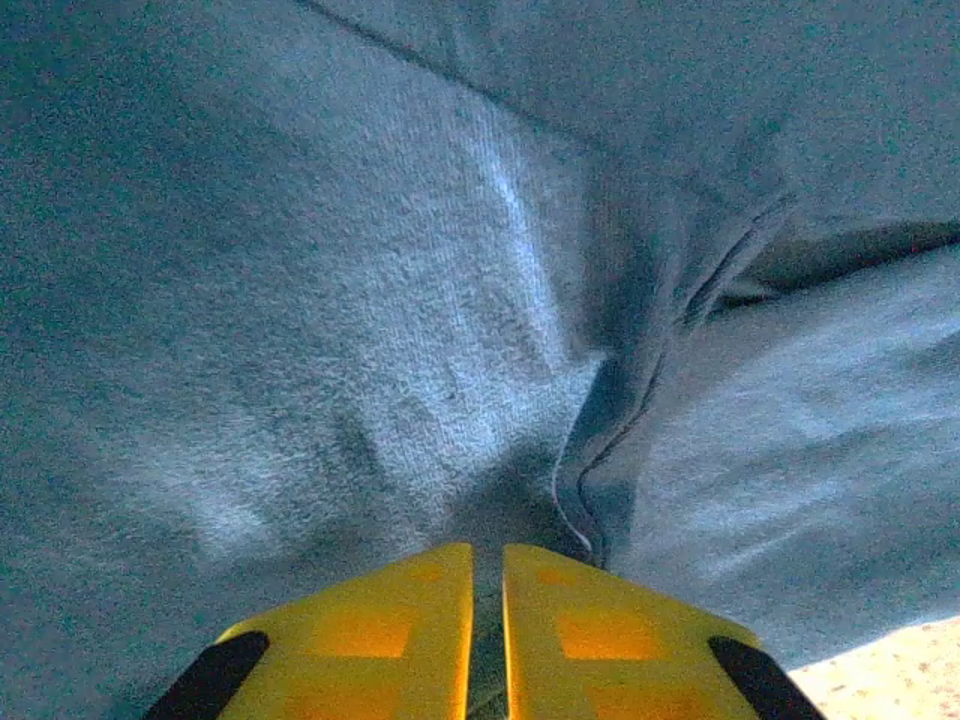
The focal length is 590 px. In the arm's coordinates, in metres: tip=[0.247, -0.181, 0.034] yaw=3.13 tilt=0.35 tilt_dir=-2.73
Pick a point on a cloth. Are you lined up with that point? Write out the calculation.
Cloth: at (381, 281)
Where the gripper would land: (458, 512)
Offset right in the image ~ -0.012 m
Offset up in the image ~ 0.044 m
Image right, in the arm's axes = (cos(yaw), sin(yaw)) = (cos(3.13), sin(3.13)) = (-1.000, 0.012)
Image up, in the arm's axes = (-sin(yaw), cos(yaw)) = (-0.012, -1.000)
Move = offset right * image right + offset up * image up = -0.012 * (-1.000, 0.012) + 0.044 * (-0.012, -1.000) = (0.011, -0.044) m
Goal = tip + move = (0.247, -0.181) + (0.011, -0.044) = (0.258, -0.225) m
Length of the move = sqrt(0.011**2 + (-0.044)**2) = 0.045 m
Lined up (within 0.02 m)? 0.045 >= 0.02, so no
